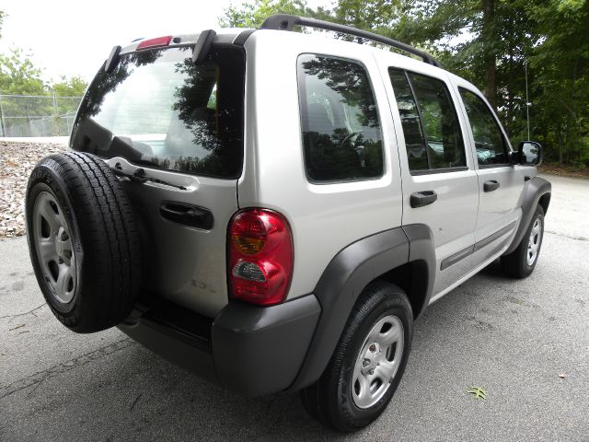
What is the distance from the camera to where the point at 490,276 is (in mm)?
4191

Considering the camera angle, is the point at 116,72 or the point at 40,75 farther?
the point at 40,75

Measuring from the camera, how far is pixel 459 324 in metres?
3.20

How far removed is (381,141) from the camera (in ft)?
6.72

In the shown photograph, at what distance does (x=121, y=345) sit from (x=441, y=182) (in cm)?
233

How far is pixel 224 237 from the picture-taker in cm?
161

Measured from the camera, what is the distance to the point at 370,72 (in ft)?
6.69

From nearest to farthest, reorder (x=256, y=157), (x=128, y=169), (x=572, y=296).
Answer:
(x=256, y=157) → (x=128, y=169) → (x=572, y=296)

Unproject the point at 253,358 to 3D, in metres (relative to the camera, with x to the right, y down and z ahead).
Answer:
(-0.15, 0.51, 1.54)

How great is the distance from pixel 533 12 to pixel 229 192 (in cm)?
1287

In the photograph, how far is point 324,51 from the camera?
6.03 feet

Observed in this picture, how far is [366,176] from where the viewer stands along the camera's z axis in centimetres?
194

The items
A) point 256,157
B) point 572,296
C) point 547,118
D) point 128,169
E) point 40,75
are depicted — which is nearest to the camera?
point 256,157

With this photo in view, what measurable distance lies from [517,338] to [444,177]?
1.44m

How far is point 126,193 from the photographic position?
1.87 metres

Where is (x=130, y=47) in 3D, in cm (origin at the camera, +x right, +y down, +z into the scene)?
(-86, -91, 218)

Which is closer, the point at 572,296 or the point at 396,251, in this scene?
the point at 396,251

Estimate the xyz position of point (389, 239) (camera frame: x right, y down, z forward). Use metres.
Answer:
(0.46, 0.09, 1.98)

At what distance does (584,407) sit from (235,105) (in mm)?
2433

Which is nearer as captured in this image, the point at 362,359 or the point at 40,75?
the point at 362,359

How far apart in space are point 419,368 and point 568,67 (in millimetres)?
12488

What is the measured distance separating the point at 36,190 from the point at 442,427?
228cm

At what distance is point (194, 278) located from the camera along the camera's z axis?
1.77 m
